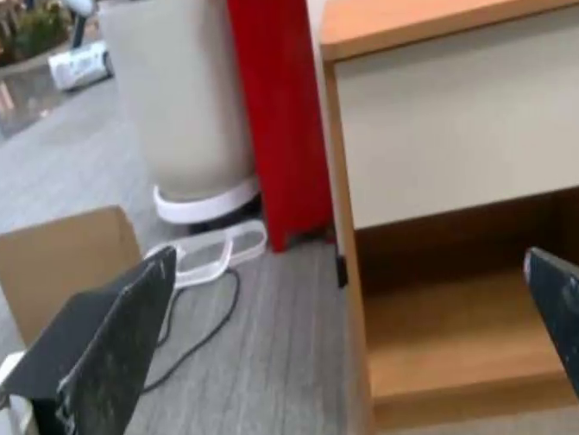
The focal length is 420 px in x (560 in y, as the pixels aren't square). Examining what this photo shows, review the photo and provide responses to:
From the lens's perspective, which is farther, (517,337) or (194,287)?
(194,287)

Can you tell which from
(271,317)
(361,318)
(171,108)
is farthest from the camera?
(171,108)

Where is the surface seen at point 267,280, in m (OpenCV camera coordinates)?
(-0.049, 0.112, 0.989)

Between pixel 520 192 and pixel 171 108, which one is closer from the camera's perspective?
pixel 520 192

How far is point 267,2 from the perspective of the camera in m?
0.89

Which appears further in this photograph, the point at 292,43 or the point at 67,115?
the point at 67,115

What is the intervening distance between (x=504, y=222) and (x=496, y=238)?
1.08 inches

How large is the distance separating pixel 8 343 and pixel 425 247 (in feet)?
3.28

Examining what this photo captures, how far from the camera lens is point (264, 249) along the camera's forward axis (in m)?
1.10

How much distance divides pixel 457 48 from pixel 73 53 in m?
4.25

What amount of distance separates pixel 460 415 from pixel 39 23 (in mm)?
6102

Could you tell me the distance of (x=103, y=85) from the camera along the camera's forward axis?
3.81 m

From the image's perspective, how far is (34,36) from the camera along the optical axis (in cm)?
534.8

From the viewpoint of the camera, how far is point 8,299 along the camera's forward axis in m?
0.94

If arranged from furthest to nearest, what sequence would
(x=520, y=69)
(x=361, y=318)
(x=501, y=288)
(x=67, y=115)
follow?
(x=67, y=115) → (x=501, y=288) → (x=361, y=318) → (x=520, y=69)

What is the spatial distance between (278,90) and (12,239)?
607 mm

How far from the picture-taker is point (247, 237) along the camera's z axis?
114.9 cm

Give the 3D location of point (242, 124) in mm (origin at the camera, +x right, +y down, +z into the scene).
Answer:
(-123, -181, 1127)

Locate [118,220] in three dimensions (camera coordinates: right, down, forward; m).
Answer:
(-0.351, 0.006, 0.887)

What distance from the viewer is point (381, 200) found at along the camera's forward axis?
47.7cm

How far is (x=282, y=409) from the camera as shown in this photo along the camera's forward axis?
0.70 metres

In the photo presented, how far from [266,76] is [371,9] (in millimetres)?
451

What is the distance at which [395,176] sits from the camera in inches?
18.30
